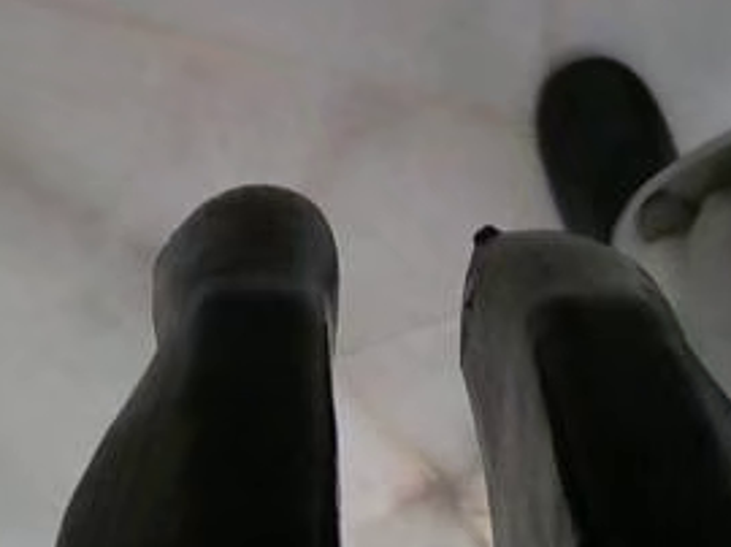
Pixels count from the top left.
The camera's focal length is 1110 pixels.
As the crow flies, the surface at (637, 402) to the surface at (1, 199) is 648 mm.
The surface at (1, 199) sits 670 mm from the camera.
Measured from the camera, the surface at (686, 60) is 623 mm away.
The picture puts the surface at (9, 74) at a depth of 649 mm.
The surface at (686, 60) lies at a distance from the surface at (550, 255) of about 573 mm.
